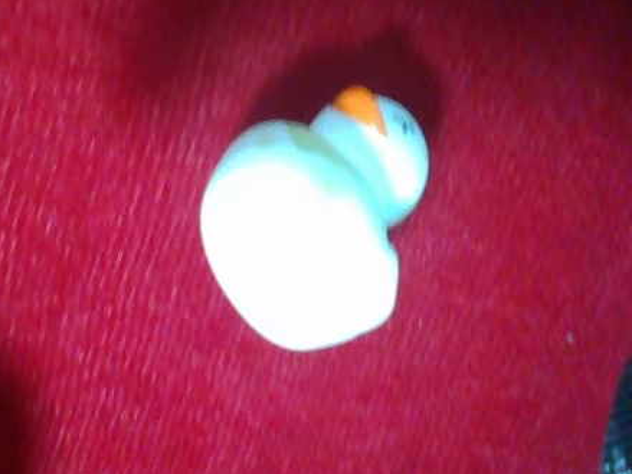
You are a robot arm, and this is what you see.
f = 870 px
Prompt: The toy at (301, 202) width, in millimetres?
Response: Somewhere near 48 mm.

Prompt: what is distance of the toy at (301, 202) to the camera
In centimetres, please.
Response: Depth: 16.6 cm.

